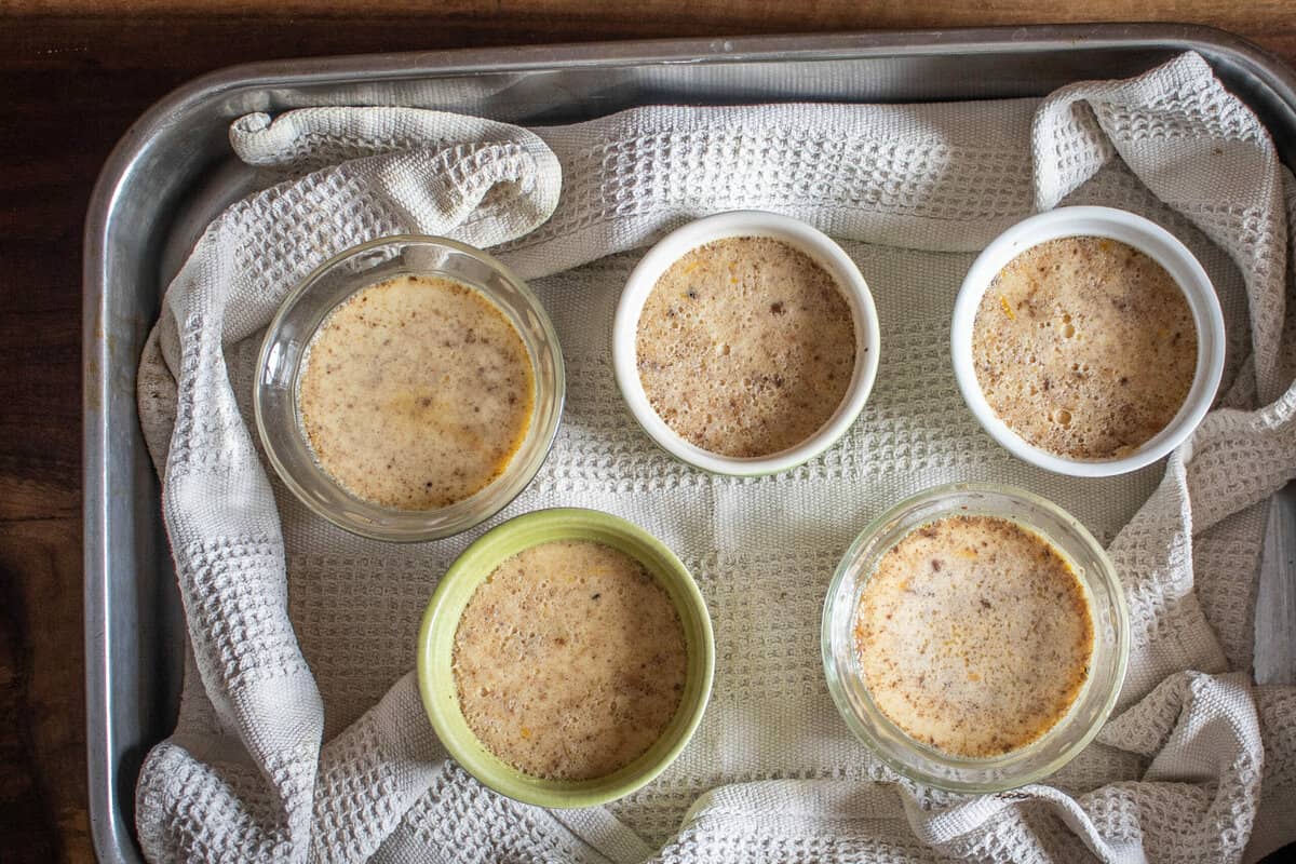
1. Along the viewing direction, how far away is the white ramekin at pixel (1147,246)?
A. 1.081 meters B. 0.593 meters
B. 0.593 meters
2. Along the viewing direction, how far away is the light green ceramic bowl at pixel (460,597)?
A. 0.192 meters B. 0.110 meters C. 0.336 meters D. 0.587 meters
D. 0.587 meters
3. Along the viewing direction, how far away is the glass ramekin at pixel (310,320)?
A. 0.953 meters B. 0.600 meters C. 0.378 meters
B. 0.600 meters
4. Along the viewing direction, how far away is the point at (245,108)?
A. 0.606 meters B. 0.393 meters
A. 0.606 meters
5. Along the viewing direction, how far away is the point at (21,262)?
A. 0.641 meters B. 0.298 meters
A. 0.641 meters
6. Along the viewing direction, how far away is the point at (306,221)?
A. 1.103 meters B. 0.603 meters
B. 0.603 meters
